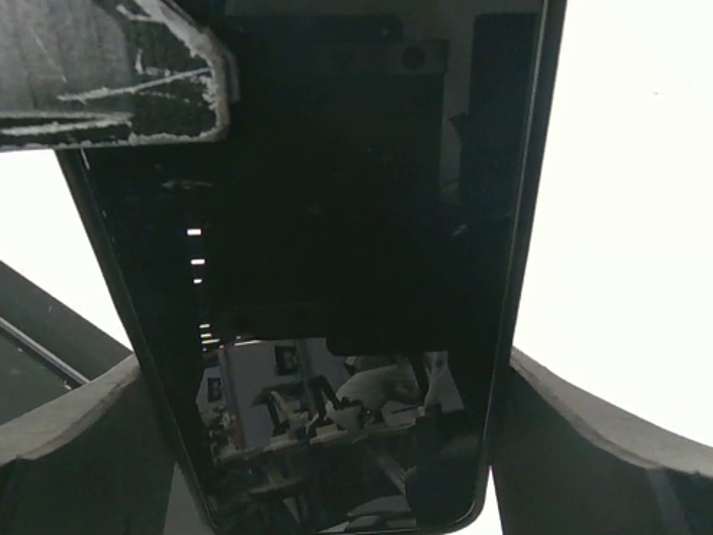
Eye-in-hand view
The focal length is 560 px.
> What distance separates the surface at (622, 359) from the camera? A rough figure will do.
Its depth is about 28 centimetres.
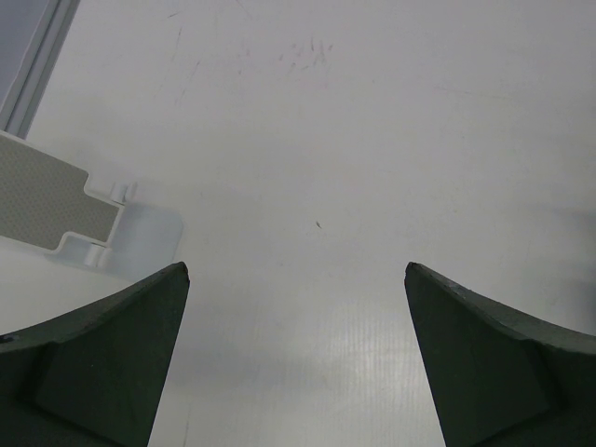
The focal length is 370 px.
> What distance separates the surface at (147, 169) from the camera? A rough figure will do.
Its depth is about 35 centimetres.
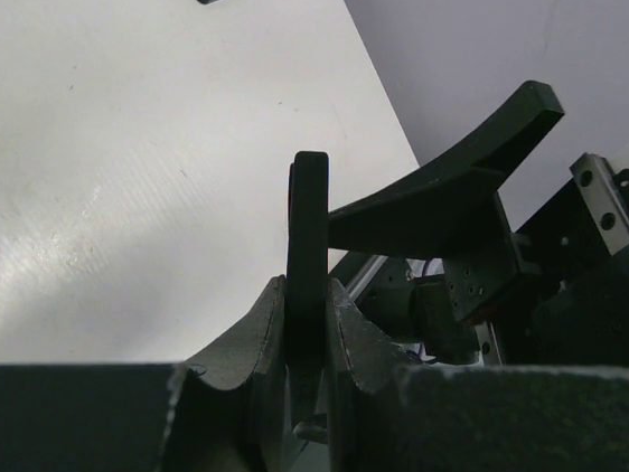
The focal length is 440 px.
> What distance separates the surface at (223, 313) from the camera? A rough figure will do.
Its depth is about 38 centimetres.
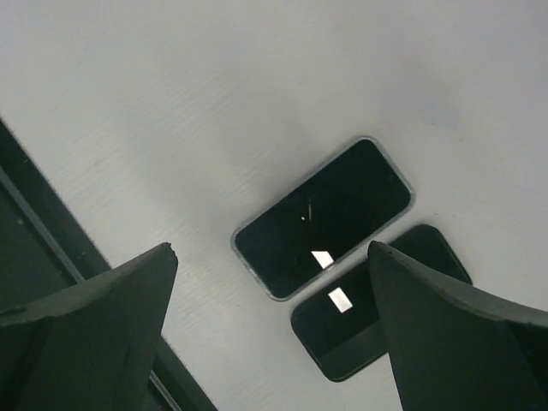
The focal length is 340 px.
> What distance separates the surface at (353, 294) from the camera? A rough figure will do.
Its depth is about 28 centimetres.
